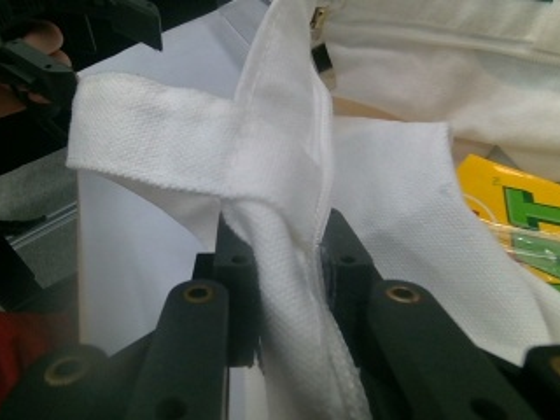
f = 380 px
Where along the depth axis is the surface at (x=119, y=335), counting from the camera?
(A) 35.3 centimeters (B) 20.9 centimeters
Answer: (B)
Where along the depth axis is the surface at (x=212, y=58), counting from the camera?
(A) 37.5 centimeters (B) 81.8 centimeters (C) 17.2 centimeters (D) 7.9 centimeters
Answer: (A)
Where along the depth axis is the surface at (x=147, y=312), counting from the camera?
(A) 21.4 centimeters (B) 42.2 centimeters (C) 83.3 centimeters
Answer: (A)
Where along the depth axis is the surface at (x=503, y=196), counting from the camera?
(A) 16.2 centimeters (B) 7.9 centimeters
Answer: (A)
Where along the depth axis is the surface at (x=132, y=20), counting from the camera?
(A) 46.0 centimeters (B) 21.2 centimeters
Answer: (B)
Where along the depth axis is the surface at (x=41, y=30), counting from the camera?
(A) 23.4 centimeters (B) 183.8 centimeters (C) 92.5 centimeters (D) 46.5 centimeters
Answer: (A)
